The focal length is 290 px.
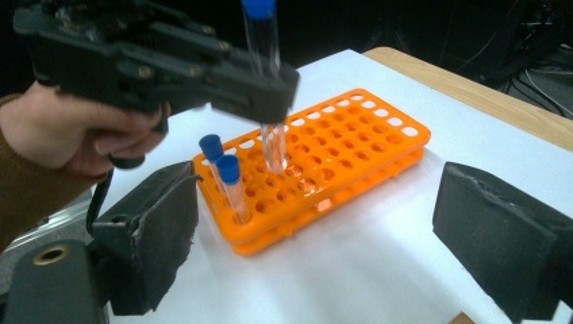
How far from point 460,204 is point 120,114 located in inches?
6.12

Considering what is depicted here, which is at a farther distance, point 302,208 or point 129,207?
point 302,208

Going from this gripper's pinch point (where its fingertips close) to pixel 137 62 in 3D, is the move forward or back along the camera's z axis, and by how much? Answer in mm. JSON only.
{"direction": "forward", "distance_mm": 20}

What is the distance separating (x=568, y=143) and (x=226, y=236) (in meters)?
0.44

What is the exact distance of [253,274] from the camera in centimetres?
27.2

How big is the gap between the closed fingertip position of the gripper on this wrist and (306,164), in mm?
189

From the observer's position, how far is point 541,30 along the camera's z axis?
4.676 feet

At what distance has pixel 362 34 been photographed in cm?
151.5

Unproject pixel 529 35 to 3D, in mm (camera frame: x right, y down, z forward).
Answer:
(1166, -603, 1399)

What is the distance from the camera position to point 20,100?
159 millimetres

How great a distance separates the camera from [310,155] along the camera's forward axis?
309 millimetres

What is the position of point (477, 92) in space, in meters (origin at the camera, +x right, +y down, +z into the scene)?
(0.310, -0.112, 0.471)

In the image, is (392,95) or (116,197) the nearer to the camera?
(116,197)

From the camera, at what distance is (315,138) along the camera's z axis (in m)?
0.33

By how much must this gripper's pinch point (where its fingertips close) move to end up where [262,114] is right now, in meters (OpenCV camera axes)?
(-0.020, -0.030, 0.035)

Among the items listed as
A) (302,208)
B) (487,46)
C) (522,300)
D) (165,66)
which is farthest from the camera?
(487,46)

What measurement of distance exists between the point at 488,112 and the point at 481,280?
44.9cm

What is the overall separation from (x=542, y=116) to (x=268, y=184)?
16.17 inches

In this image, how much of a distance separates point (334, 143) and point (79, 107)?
231 millimetres

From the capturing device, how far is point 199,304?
0.26 m

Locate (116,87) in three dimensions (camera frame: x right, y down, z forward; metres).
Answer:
(-0.078, -0.034, 0.134)

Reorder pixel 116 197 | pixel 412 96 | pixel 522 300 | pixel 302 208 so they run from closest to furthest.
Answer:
pixel 522 300 → pixel 302 208 → pixel 116 197 → pixel 412 96

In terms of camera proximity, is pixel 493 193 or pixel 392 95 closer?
pixel 493 193

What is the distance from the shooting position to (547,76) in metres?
1.53

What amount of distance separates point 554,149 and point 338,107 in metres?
0.26

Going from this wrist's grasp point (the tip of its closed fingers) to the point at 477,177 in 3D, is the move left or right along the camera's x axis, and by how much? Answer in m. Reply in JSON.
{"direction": "right", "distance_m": 0.041}

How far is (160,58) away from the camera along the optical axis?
136mm
